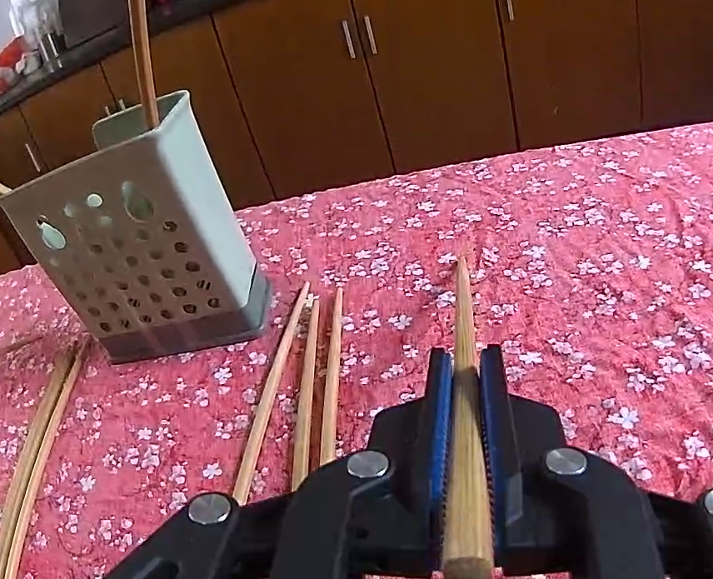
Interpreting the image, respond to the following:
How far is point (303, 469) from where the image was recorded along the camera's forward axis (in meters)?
0.231

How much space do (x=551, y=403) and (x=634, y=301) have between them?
0.080 m

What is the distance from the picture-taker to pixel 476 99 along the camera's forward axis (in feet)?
4.466

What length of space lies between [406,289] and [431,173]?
0.448 feet

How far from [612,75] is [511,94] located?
320 mm

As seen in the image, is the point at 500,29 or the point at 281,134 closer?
the point at 500,29

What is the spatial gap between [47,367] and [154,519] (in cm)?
20.0

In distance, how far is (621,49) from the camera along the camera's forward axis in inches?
48.18

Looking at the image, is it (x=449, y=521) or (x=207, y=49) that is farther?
(x=207, y=49)

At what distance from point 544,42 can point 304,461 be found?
1.365 m

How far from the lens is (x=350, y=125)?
142.2 cm

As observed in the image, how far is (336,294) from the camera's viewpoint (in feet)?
1.045

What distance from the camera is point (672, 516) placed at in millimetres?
65

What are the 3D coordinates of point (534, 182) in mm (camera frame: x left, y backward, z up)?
(-131, -359, 79)

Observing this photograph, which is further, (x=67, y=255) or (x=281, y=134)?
(x=281, y=134)

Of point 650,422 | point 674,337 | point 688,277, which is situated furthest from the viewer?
point 688,277

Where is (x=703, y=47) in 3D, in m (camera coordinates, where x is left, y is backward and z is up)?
(-1.040, -1.184, 0.737)

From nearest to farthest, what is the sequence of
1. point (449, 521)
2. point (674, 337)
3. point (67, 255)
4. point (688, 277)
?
point (449, 521)
point (674, 337)
point (688, 277)
point (67, 255)

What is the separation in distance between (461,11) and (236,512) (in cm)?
138.3

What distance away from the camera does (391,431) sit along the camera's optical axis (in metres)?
0.095

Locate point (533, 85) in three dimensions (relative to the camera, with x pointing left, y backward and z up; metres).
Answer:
(-0.492, -1.322, 0.582)

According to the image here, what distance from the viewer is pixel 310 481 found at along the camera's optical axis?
0.080 meters

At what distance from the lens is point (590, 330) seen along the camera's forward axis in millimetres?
245
